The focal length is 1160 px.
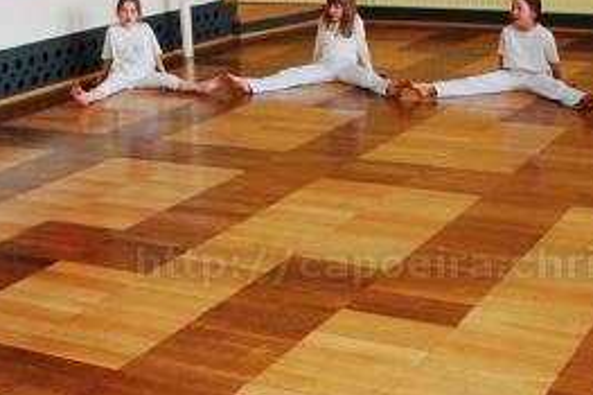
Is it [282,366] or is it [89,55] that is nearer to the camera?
[282,366]

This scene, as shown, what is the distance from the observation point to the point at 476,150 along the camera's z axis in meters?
5.41

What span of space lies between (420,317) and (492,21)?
224 inches

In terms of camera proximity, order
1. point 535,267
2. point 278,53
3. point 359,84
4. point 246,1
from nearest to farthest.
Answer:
point 535,267, point 359,84, point 278,53, point 246,1

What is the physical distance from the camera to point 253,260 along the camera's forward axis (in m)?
4.09

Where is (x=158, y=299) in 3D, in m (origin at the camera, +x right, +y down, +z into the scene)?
(-0.45, 0.33, 3.77)

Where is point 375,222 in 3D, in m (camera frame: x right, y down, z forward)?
(0.30, 0.10, 4.47)

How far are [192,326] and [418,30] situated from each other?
5.74m

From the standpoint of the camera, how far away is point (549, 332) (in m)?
3.40

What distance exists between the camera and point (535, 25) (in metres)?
6.39

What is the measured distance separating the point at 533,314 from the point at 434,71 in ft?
12.7

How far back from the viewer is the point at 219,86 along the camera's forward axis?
272 inches

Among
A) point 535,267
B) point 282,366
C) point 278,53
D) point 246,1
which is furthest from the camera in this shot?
point 246,1

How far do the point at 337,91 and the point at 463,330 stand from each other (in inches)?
137

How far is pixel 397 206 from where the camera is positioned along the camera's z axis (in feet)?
15.2

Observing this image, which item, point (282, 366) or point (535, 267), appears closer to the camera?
point (282, 366)

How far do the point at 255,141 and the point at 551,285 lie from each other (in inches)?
89.0

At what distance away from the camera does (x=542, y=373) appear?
3.15 m

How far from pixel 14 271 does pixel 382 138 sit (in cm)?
221

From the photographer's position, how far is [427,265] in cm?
399

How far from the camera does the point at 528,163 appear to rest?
5.17 meters

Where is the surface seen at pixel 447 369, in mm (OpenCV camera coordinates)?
(417, 474, 3192)

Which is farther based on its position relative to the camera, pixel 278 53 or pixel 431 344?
pixel 278 53
